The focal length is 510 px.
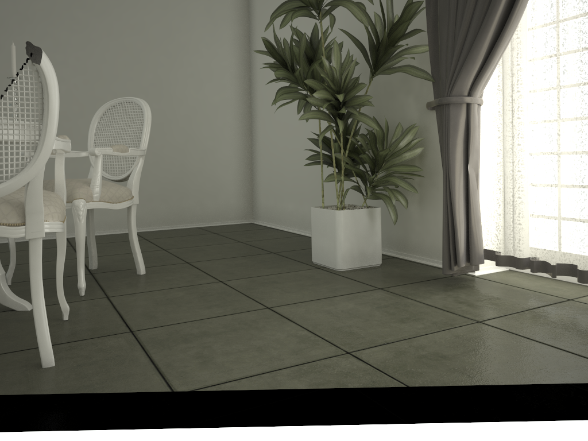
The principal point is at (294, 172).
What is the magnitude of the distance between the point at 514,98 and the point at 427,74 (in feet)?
1.59

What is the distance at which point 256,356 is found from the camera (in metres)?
1.67

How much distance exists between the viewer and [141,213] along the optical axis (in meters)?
4.87

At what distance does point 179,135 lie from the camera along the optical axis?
16.5ft

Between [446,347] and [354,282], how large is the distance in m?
0.97

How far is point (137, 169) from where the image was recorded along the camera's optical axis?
9.71 feet

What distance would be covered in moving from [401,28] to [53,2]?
333cm

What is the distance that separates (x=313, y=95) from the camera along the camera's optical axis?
8.91 ft

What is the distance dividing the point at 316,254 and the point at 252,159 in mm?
2429

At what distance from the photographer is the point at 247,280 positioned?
276cm

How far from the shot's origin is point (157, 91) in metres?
4.93

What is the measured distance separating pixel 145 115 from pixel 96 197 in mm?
630

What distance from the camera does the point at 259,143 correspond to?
5.24m

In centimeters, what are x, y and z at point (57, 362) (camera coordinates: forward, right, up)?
(166, -77, -62)

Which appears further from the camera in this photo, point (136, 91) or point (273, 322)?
point (136, 91)

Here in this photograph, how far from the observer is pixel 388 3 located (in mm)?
2817

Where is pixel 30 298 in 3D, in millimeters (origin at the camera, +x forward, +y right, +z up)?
(2472, -1284, -613)

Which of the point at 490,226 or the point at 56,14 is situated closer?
the point at 490,226

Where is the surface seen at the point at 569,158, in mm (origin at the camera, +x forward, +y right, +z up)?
(2271, 1236, 64)

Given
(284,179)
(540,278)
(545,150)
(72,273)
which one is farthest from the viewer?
(284,179)

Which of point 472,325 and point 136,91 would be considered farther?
point 136,91

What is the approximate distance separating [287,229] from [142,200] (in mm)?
1432

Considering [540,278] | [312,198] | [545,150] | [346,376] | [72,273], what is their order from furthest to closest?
[312,198] → [72,273] → [540,278] → [545,150] → [346,376]
